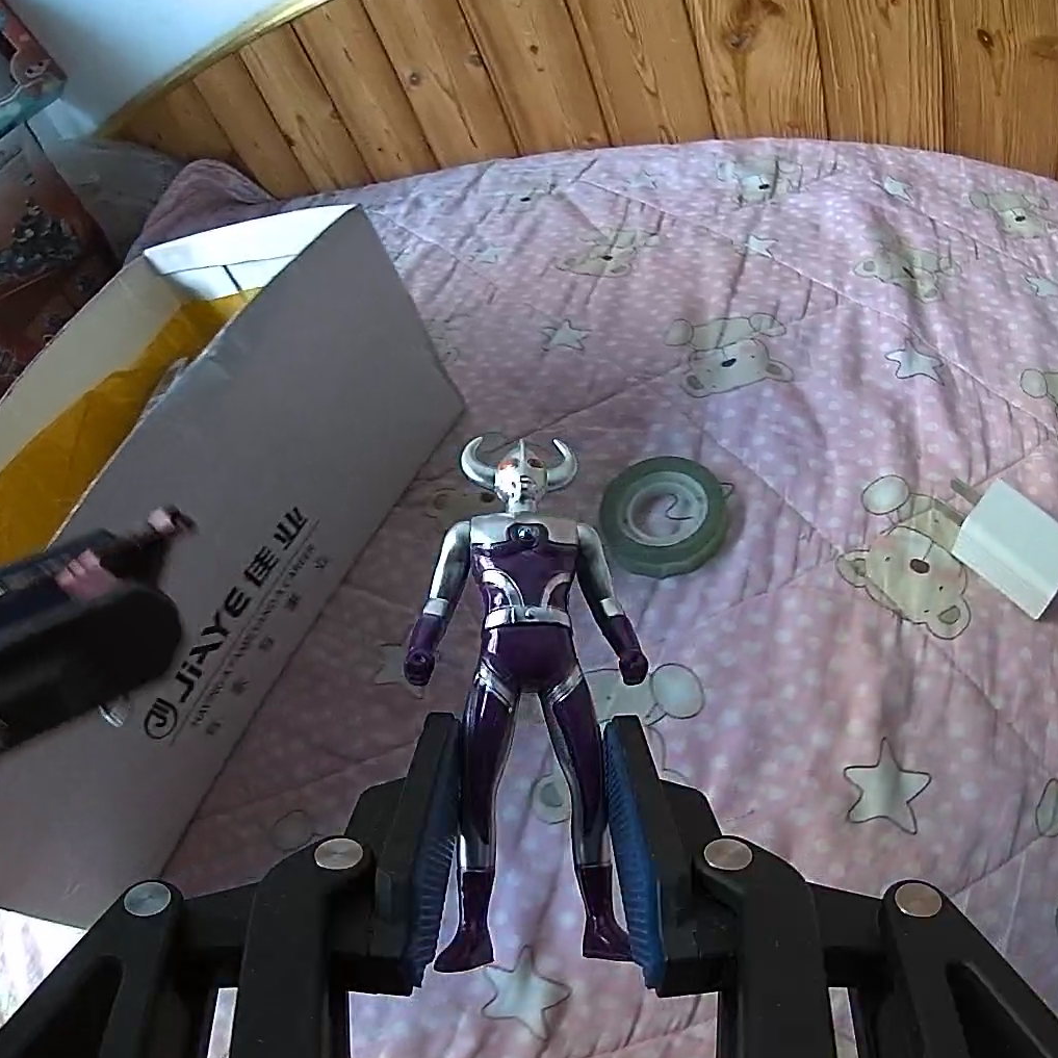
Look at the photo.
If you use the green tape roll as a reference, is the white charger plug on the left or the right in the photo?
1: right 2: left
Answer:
1
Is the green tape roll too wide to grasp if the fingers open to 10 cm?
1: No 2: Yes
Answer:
1
